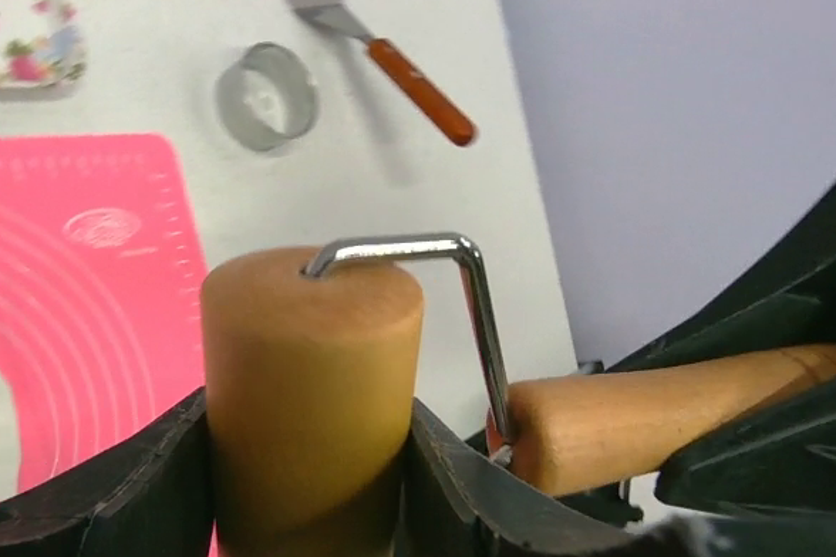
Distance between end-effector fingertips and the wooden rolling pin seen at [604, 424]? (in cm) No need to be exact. about 7 cm
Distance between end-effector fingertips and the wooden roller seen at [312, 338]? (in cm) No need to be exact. about 5 cm
